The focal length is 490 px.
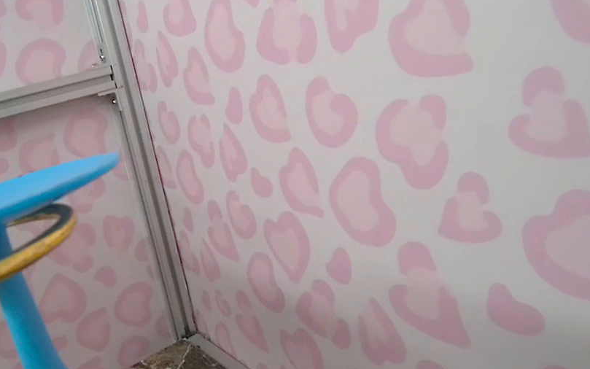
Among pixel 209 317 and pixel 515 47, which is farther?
pixel 209 317

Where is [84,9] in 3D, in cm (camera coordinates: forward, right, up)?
(67.0, -29.9, 23.2)

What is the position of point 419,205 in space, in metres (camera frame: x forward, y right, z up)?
(0.394, 0.088, -0.017)

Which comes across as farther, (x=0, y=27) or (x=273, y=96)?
(x=0, y=27)

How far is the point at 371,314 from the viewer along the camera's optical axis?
0.46m

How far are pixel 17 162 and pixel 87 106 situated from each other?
0.411ft

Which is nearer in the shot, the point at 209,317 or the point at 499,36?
the point at 499,36

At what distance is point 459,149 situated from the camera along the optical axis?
360 mm

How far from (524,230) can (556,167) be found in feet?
0.14

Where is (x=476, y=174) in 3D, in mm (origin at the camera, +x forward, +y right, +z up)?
(354, 113, 4)

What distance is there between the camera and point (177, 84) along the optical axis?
24.30 inches

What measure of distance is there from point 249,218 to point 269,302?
0.329ft

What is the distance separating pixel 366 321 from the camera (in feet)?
1.53

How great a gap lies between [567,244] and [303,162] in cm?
22.1

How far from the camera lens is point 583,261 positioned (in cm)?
32.0

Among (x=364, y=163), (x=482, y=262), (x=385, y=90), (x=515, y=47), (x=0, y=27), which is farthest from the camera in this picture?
(x=0, y=27)

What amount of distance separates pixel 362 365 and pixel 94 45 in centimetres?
53.5

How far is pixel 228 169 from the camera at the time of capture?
578 millimetres

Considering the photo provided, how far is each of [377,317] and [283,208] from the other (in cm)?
13.9

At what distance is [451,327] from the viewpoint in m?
0.40

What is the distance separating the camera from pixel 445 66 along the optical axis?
35.3 cm

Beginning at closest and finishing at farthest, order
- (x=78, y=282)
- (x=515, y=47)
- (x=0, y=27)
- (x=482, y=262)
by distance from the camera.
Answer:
(x=515, y=47), (x=482, y=262), (x=0, y=27), (x=78, y=282)

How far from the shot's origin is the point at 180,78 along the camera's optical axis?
0.61m
